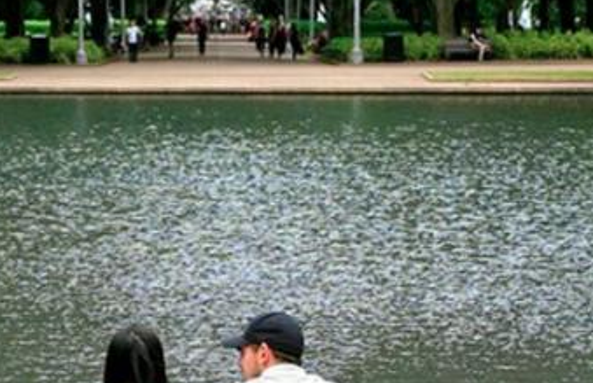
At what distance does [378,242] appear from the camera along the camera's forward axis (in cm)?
1631

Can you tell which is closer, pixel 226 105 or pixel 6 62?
pixel 226 105

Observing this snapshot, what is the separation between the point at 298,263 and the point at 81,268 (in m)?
1.82

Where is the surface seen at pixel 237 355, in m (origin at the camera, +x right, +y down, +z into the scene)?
(-0.37, 1.04, 11.34)

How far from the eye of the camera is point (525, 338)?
12.1 metres

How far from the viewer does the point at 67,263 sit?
49.3 feet

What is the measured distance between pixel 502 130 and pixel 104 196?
10879mm

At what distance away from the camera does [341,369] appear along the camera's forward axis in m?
11.1

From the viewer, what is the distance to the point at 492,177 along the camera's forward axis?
2170cm

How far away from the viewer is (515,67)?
167 feet

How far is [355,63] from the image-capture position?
5473 cm

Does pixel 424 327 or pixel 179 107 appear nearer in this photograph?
pixel 424 327

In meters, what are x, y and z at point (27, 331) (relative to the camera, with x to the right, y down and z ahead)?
(-1.83, 0.95, 12.17)

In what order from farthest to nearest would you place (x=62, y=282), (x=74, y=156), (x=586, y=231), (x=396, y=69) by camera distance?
(x=396, y=69), (x=74, y=156), (x=586, y=231), (x=62, y=282)

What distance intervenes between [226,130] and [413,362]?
718 inches

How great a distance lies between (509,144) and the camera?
86.5 ft

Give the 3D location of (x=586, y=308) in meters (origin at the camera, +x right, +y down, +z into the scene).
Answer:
(2.10, 0.85, 13.15)

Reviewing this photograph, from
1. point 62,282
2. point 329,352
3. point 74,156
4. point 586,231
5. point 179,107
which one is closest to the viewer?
point 329,352

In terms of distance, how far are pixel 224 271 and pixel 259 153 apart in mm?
10602

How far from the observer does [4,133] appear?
28523mm

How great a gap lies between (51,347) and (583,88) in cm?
2939

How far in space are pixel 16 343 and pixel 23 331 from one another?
402mm
